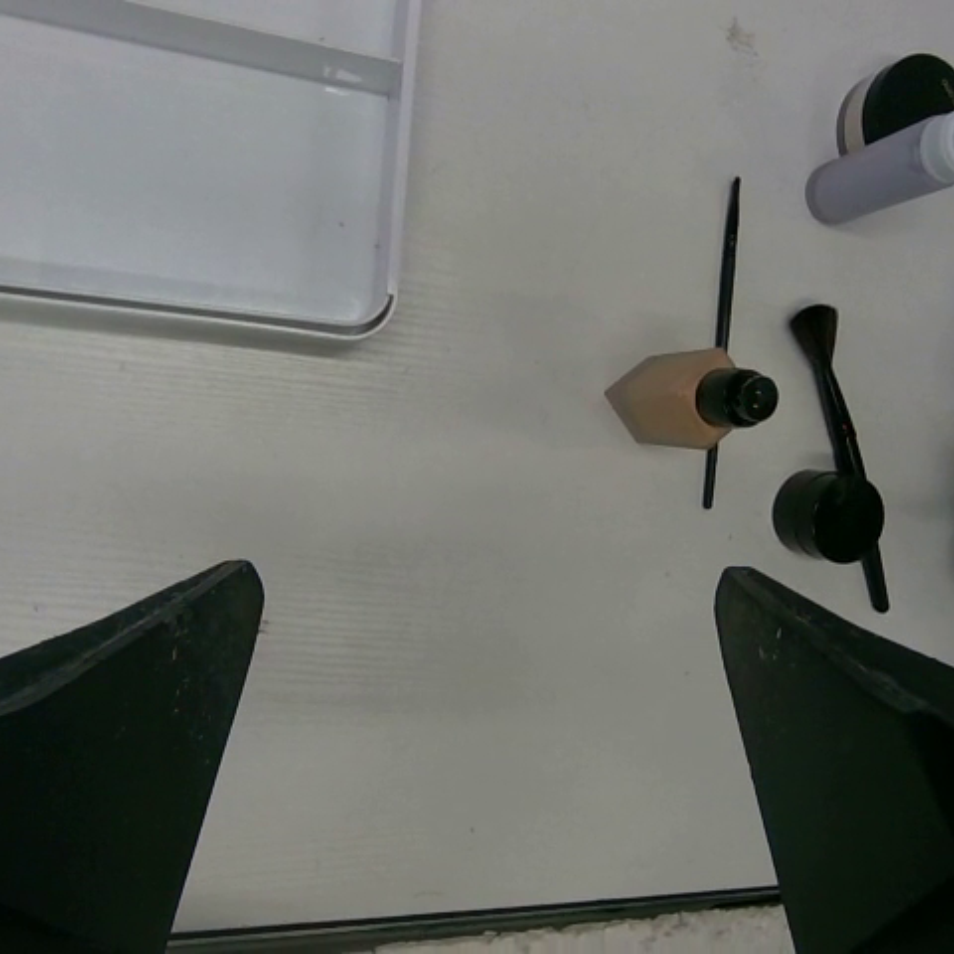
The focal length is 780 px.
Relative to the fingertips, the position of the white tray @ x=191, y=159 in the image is higher.
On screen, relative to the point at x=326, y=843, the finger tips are higher.
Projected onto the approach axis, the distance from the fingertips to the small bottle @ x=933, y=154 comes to 231 mm.
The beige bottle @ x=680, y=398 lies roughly 183 mm from the fingertips.
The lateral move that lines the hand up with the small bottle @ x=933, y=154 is 178 mm to the right.
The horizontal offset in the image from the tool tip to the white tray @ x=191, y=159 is 123 mm to the left.
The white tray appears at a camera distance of 301 mm.
